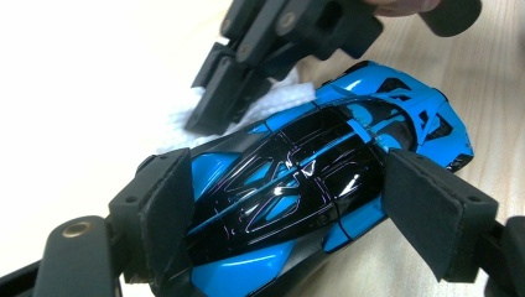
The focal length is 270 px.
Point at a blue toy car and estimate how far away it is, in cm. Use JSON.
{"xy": [289, 176], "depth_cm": 9.6}
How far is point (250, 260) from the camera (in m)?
0.09
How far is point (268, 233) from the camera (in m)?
0.09
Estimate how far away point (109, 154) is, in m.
0.14
